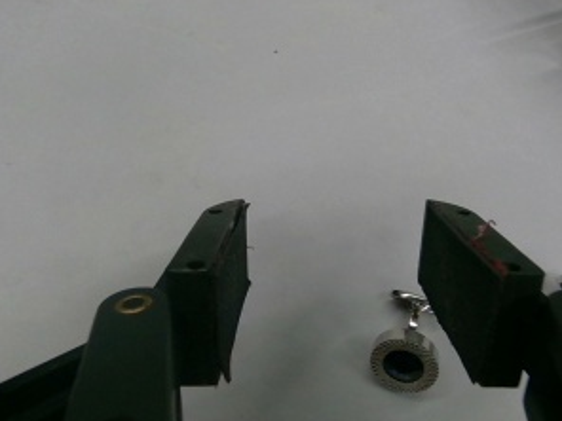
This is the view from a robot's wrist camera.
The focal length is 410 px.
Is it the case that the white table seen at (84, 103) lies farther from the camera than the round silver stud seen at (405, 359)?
Yes.
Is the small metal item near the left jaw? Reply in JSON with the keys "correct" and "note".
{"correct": false, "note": "The small metal item is near the right jaw, not the left one."}
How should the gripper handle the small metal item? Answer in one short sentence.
Close the jaws on it slowly and gently so that it doesn't slip or get scratched.
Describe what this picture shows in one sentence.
Two dark gripper jaws are held open over a plain pale surface, with a small round silver item with a dark center lying near the right jaw.
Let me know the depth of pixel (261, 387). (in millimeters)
118
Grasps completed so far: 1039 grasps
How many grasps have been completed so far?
1039 grasps
